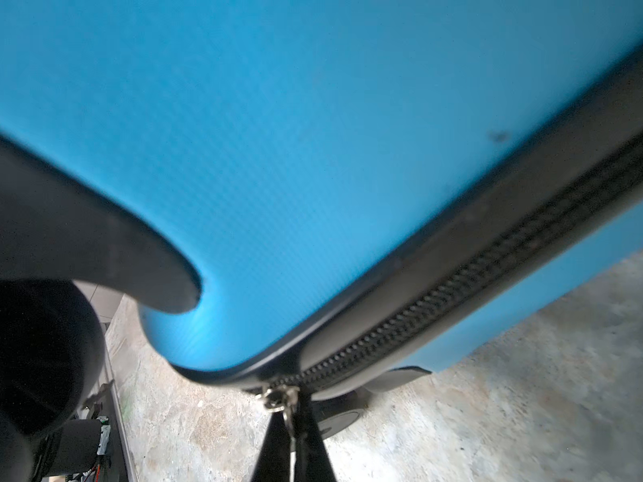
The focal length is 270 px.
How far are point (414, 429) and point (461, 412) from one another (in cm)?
2.8

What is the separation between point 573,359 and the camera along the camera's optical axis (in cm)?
13.8

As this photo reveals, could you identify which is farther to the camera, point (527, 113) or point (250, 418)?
point (250, 418)

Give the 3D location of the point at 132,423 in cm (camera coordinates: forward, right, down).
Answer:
(34.3, -27.3, 24.7)

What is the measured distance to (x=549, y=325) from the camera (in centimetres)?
14.8

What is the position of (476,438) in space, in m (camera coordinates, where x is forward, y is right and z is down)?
(0.144, 0.078, 0.095)

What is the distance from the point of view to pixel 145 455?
29.9 cm

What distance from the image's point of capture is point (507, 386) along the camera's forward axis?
146mm

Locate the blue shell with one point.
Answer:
(290, 146)

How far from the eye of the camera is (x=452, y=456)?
0.478ft

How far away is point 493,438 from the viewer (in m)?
0.14

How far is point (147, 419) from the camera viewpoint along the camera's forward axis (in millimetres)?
324

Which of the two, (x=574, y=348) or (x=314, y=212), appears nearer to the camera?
(x=314, y=212)

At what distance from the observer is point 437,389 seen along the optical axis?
16.1 centimetres

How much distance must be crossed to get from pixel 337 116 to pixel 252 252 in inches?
1.07

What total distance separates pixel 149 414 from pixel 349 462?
0.31 metres

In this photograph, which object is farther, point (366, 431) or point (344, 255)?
point (366, 431)

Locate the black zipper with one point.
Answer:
(478, 272)

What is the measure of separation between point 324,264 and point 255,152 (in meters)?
0.03
